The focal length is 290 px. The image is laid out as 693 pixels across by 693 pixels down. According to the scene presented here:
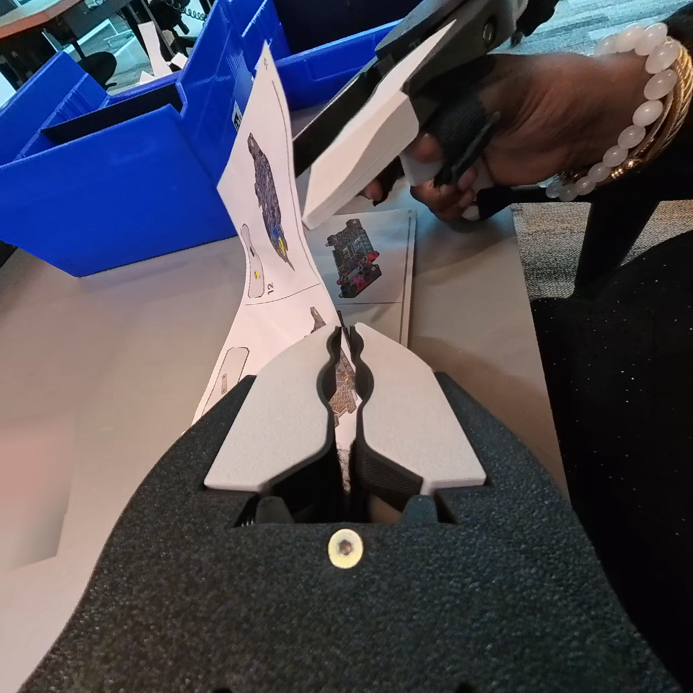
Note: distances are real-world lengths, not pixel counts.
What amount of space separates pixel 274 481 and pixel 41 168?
0.276 metres

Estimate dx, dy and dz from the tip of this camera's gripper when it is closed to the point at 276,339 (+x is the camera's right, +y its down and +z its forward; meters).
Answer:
(-0.047, 0.004, 0.053)

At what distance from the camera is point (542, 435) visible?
135 mm

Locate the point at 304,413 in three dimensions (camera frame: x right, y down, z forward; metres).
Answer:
(-0.012, 0.019, 0.081)

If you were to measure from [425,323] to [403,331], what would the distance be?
1.5 cm

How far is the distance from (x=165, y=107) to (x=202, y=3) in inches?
170.26

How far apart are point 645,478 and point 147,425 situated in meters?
0.262

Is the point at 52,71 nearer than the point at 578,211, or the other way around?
the point at 52,71

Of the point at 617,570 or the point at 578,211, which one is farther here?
the point at 578,211

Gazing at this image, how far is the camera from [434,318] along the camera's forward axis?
180 mm

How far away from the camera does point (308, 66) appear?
1.049ft

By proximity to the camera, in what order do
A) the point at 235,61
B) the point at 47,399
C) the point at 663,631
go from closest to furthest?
the point at 663,631 < the point at 47,399 < the point at 235,61

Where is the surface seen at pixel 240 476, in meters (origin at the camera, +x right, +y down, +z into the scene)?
(-0.024, 0.029, 0.066)

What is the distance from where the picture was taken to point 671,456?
0.122 meters

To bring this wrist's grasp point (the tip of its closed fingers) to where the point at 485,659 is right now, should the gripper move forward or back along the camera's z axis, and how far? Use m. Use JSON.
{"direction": "back", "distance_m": 0.106}

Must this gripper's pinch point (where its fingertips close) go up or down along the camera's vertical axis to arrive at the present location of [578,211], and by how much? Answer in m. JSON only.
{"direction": "up", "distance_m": 0.488}

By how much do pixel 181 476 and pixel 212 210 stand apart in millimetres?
240

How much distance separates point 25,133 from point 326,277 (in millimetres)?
341

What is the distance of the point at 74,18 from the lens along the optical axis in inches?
60.67

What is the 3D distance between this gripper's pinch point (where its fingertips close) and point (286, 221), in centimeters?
5.7

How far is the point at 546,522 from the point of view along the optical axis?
0.056 m

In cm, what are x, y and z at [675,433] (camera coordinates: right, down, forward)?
(14.1, 3.7, 12.5)

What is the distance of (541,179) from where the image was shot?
0.176 meters

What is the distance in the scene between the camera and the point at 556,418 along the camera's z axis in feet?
0.463

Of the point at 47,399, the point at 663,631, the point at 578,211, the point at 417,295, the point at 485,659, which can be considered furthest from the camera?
the point at 578,211

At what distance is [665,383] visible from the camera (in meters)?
0.135

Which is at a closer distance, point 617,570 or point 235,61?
point 617,570
